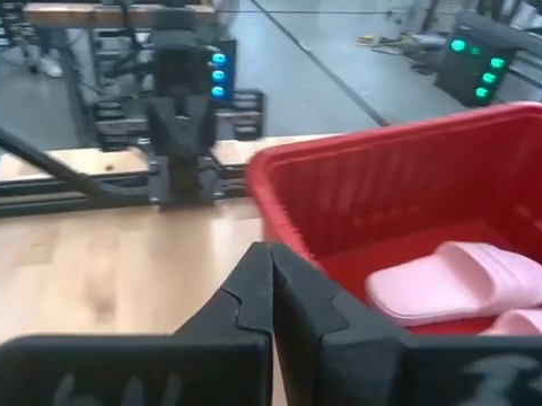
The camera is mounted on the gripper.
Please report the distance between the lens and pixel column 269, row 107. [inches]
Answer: 114.7 inches.
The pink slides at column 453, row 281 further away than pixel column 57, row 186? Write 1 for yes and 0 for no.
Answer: 0
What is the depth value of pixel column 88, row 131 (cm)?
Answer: 183.0 centimeters.
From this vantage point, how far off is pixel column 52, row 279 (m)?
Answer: 0.493 meters.
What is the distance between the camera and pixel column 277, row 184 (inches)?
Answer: 17.3 inches.
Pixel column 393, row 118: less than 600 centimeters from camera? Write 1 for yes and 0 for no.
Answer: 1
